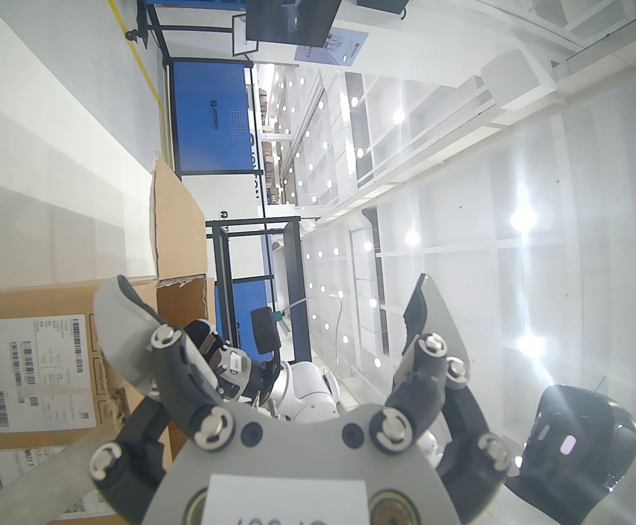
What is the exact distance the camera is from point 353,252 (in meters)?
5.613

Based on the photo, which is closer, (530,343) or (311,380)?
(311,380)

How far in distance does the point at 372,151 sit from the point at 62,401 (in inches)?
197.08

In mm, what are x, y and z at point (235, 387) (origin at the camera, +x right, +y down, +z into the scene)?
(-98, 171, 335)

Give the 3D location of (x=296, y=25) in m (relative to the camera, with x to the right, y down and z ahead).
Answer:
(-0.067, -2.370, 2.187)

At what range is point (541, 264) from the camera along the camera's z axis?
2.011 m

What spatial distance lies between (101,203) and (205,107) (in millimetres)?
3427

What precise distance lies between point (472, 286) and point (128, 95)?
156.60 inches

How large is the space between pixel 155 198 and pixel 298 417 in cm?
35.7

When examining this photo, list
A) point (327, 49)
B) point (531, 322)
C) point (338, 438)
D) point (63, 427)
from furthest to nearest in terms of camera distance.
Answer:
point (327, 49), point (531, 322), point (63, 427), point (338, 438)

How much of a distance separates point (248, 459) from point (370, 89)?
5058 mm

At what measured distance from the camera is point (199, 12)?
227.6 cm

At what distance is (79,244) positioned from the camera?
1.090 feet

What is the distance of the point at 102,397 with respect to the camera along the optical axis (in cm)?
18.8

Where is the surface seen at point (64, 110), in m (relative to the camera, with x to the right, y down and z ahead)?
(-0.340, -0.223, 0.304)

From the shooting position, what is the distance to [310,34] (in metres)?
2.335

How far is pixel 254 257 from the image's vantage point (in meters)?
3.228

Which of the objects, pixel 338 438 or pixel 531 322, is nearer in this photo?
pixel 338 438

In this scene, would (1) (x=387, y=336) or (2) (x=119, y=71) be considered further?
(1) (x=387, y=336)

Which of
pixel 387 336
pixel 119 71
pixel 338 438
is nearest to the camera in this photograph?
pixel 338 438

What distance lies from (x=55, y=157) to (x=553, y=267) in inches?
116.43

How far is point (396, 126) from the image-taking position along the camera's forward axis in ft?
12.580

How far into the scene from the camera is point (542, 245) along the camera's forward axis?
1.996 meters
